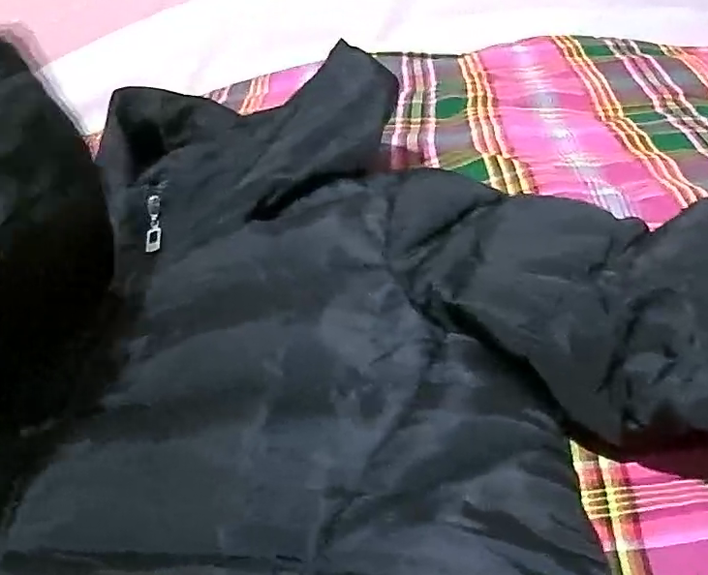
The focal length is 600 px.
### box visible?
no

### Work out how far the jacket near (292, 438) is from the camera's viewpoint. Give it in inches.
8.3

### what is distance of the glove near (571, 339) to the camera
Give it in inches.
glove not found

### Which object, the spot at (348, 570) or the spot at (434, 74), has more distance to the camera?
spot at (434, 74)

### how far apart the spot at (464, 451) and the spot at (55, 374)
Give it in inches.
8.7

